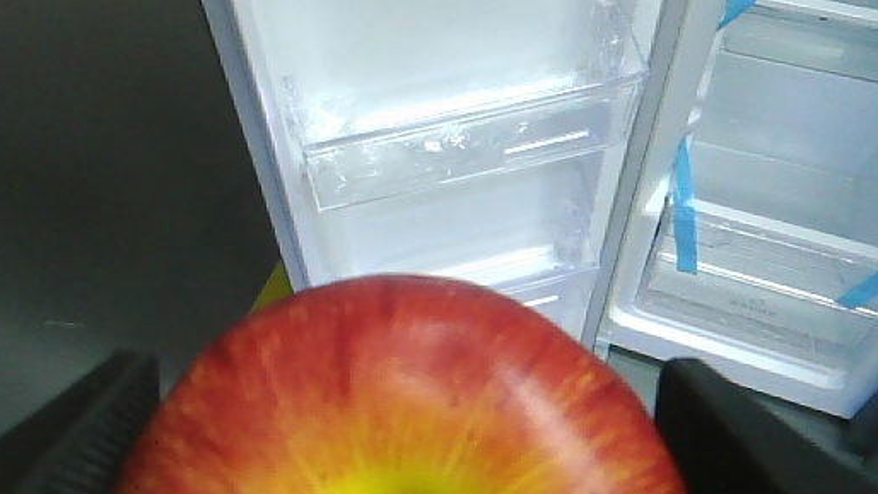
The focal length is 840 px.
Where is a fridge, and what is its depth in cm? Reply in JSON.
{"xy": [614, 74], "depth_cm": 67.9}
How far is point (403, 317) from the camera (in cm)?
9.8
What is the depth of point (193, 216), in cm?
152.9
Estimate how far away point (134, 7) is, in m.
1.896
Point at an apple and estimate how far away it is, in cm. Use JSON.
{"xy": [393, 458], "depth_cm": 9.2}
